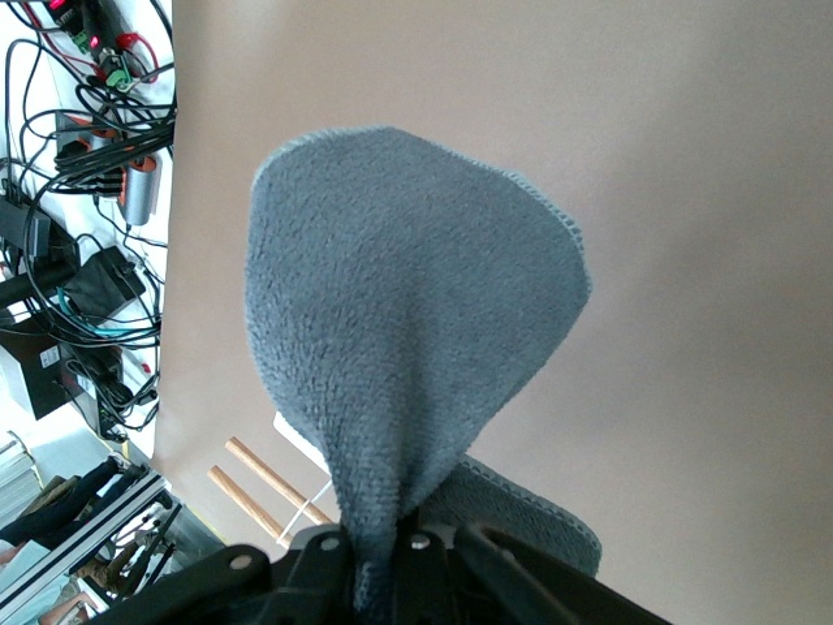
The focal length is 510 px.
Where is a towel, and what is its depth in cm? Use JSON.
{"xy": [409, 340], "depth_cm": 12.4}
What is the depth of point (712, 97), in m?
0.277
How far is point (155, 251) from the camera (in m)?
0.694
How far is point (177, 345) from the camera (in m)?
0.775
